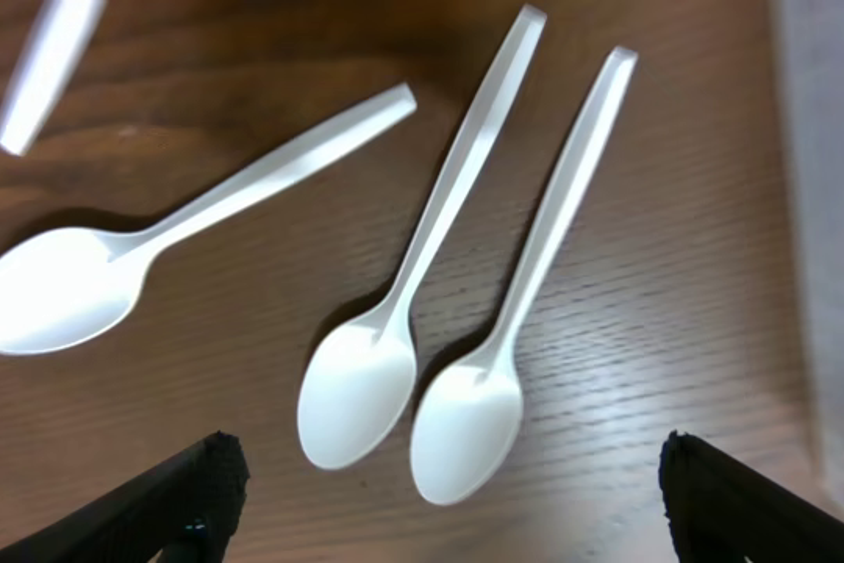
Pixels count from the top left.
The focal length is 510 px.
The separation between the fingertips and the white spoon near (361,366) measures 0.092 m.
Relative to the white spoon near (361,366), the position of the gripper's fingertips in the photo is lower.
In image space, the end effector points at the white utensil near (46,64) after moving up.
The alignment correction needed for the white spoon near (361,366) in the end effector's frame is 0.030 m to the left and 0.035 m down.
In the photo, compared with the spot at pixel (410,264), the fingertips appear lower.
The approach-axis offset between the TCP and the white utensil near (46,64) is 0.099 m.
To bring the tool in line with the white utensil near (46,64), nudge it left.
